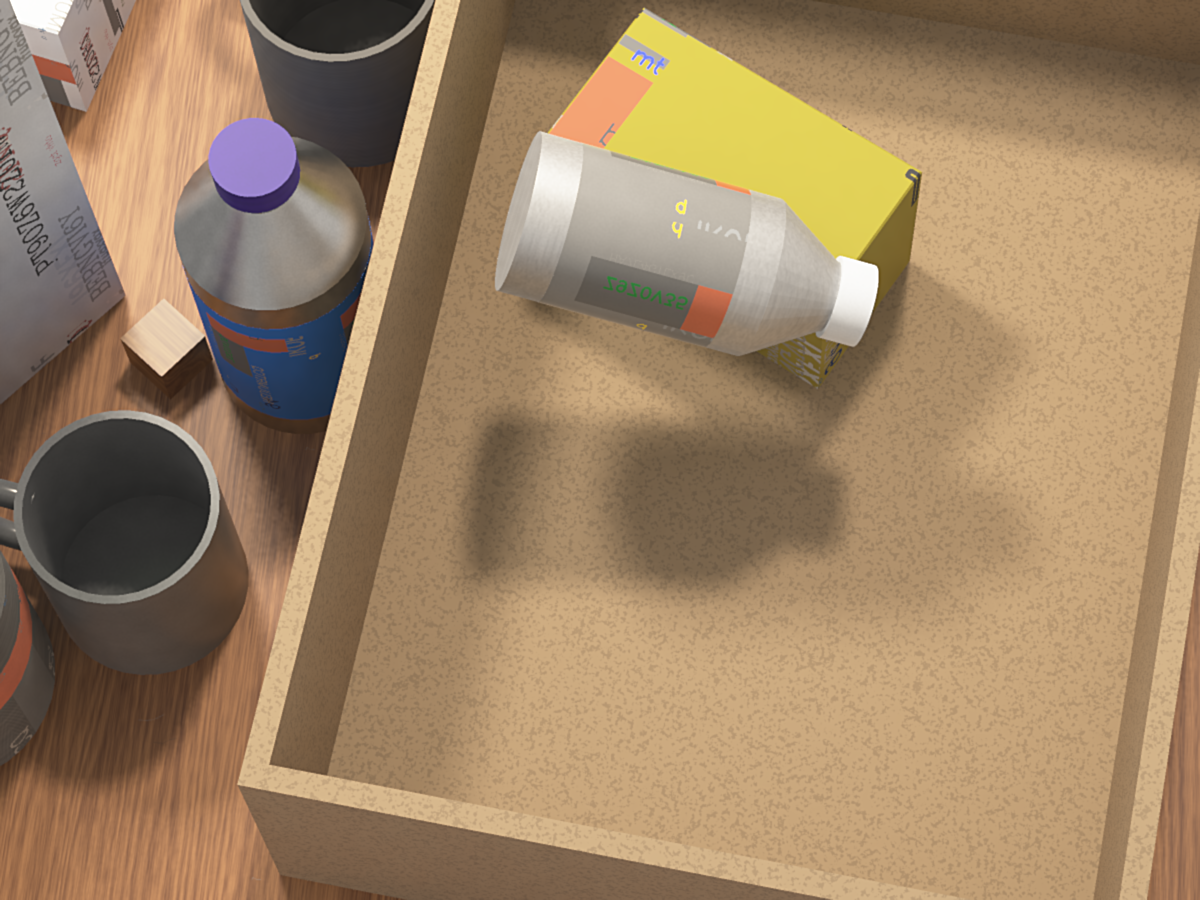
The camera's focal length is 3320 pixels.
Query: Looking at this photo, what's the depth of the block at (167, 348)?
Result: About 1.27m.
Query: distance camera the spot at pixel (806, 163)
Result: About 1.22m.
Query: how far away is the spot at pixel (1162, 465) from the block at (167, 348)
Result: About 0.38m.
